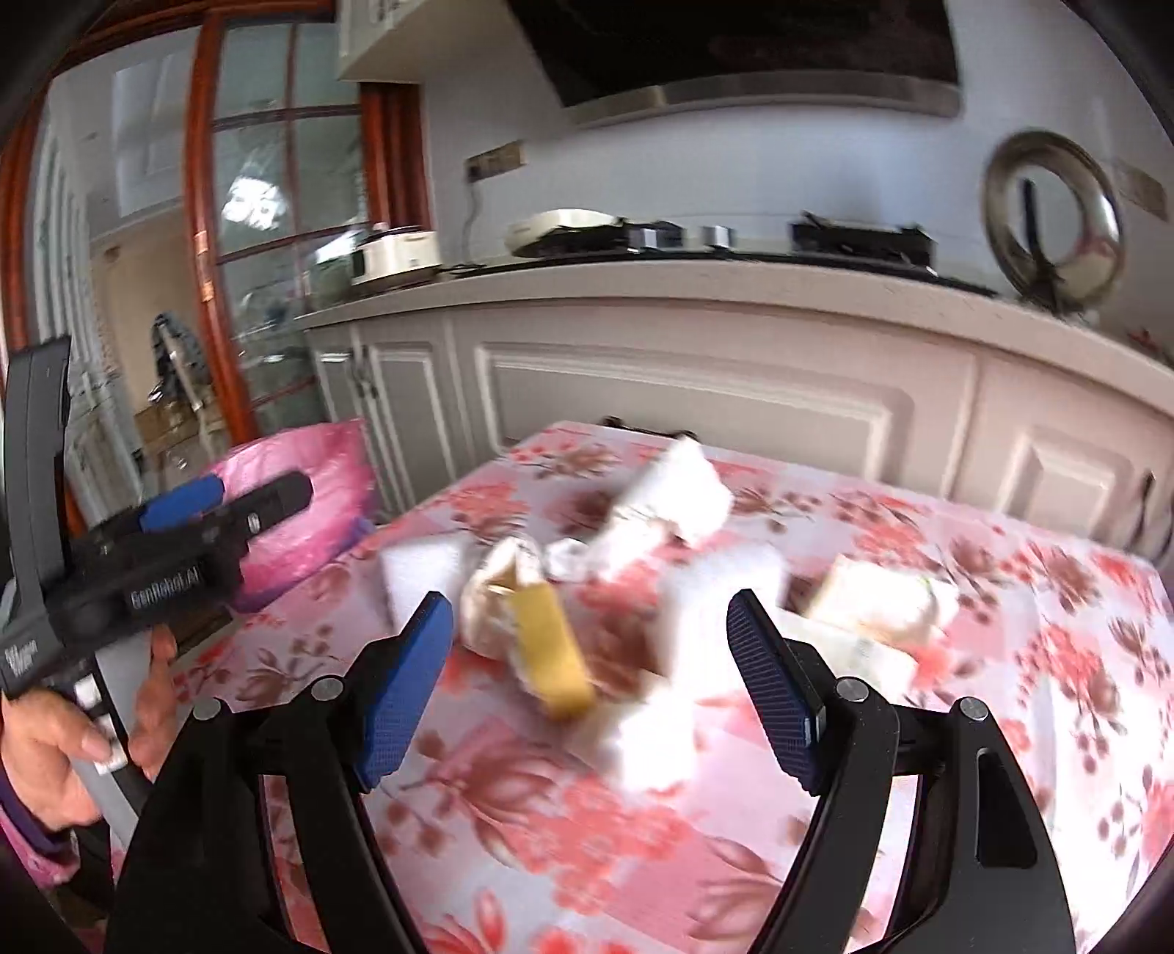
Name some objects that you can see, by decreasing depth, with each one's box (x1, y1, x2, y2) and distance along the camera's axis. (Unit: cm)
black gas stove: [454, 214, 996, 297]; 42.9 cm
crumpled white tissue: [547, 438, 733, 582]; 32.0 cm
white foam block: [379, 531, 475, 635]; 27.1 cm
crumpled white tissue: [459, 536, 545, 660]; 26.1 cm
yellow sponge: [509, 583, 596, 721]; 19.9 cm
white foam block: [649, 543, 789, 699]; 18.8 cm
white foam block: [773, 612, 918, 704]; 18.3 cm
crumpled white tissue: [564, 672, 697, 793]; 16.3 cm

